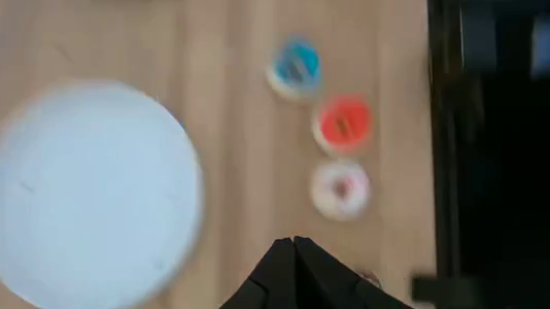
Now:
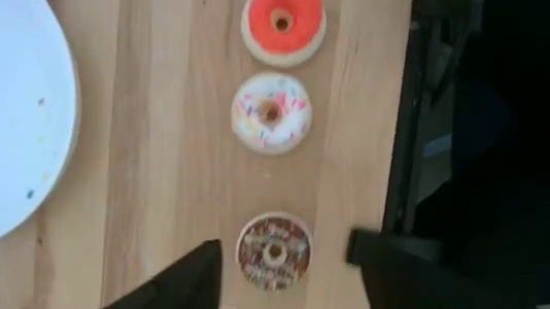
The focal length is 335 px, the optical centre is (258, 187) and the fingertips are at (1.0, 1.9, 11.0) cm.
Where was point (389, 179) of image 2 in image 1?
[435, 231]
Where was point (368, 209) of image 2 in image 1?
[422, 257]
